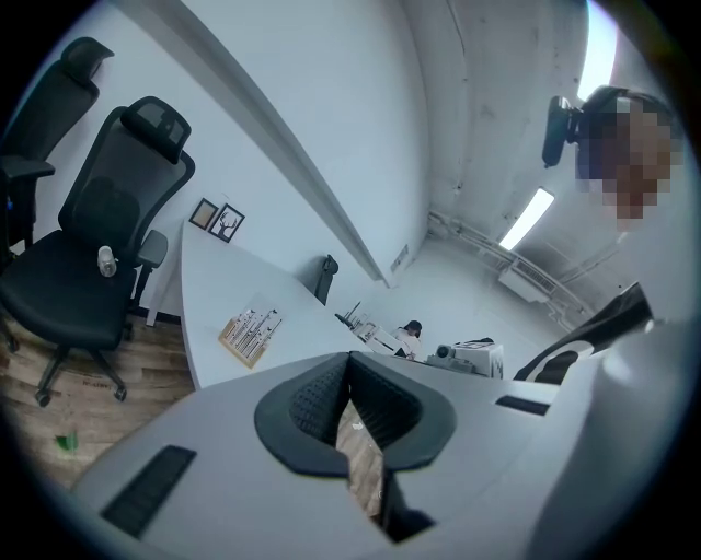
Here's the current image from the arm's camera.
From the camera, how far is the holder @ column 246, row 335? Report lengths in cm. About 31.1 cm from the camera.
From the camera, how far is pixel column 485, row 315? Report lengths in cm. About 257.6 cm from the camera.
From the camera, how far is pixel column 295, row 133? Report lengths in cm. About 69.9 cm from the camera.
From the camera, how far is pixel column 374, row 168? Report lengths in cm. About 127.2 cm from the camera.
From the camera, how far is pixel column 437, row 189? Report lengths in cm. About 225.9 cm from the camera.
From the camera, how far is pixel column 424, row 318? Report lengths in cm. About 296.0 cm from the camera.
